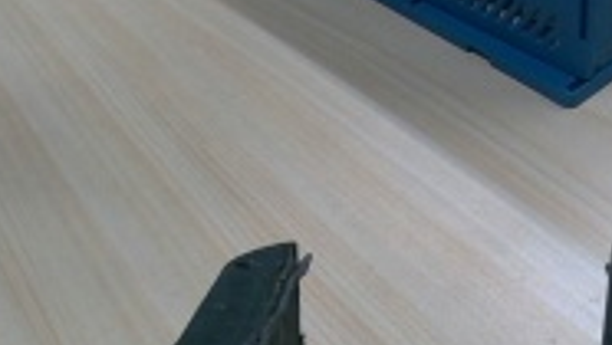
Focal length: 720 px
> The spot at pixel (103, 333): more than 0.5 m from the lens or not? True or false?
false
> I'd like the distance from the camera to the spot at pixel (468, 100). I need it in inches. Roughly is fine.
Somewhere near 10 in.
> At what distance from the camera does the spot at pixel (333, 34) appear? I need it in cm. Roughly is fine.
Estimated at 29 cm.
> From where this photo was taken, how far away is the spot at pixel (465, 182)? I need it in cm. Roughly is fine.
Around 22 cm.
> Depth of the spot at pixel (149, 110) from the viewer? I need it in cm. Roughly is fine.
It's 29 cm away.
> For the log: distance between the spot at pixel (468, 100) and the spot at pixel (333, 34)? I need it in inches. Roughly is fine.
About 3 in.
